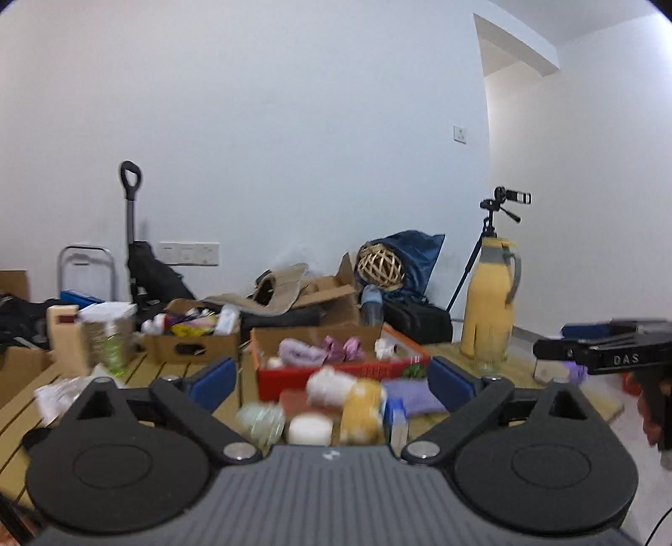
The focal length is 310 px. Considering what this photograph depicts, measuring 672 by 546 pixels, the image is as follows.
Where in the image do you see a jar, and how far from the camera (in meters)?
(93,334), 0.505 meters

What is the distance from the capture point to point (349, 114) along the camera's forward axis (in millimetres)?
1279

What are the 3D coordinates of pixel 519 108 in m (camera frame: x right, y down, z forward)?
(1.746, -1.634, 2.212)

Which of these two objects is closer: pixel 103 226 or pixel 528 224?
pixel 103 226

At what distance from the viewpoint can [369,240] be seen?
4.539 feet

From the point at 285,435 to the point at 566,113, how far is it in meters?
2.844

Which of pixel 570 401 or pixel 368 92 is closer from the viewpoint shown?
pixel 570 401

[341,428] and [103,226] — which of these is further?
[103,226]

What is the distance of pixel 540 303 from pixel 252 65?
2512 millimetres

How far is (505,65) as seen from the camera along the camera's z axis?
87.70 inches

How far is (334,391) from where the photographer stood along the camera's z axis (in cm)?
43.9

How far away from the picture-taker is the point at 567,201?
184.2 centimetres

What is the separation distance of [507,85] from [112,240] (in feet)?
11.297

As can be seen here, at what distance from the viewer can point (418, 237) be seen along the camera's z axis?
4.113 feet

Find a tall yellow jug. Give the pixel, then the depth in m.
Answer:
[489, 311], 0.711 m

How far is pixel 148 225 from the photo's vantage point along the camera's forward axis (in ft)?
3.624

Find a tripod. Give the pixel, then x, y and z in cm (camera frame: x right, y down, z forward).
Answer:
(489, 205), at (67.9, -33.7, 121.2)

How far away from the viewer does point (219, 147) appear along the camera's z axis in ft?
3.752

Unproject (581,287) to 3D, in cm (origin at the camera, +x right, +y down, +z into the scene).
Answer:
(179.0, 3.1, 173.3)

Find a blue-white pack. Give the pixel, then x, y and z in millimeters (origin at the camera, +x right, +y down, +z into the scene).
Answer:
(397, 418), at (87, 184, 392)

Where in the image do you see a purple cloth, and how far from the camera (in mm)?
(414,397), 489 mm

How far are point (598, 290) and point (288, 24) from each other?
8.118 ft

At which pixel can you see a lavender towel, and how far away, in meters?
(296,352), 0.646 meters
